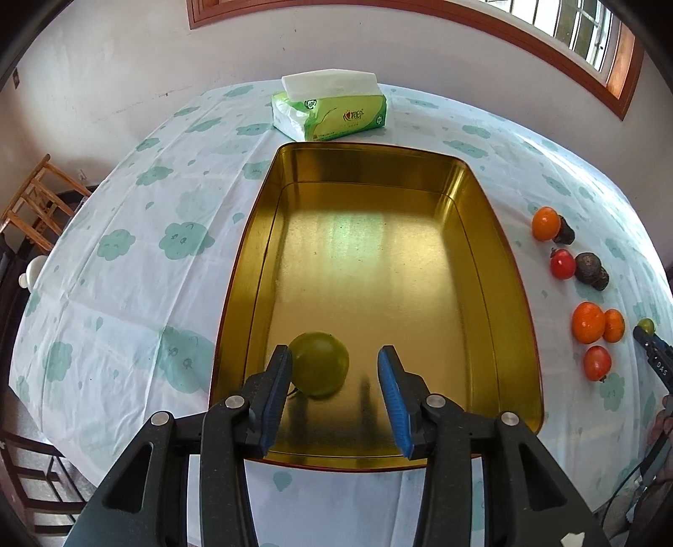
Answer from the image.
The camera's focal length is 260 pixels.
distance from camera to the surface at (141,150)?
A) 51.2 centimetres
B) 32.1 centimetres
B
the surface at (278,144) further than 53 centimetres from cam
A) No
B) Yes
A
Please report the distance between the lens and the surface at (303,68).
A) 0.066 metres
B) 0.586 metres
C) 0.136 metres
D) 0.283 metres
B
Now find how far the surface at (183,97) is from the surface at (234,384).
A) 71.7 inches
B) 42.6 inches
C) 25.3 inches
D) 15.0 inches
B
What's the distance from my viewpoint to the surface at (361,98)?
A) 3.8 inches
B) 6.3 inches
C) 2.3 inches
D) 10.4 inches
D
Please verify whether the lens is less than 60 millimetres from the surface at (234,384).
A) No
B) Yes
A
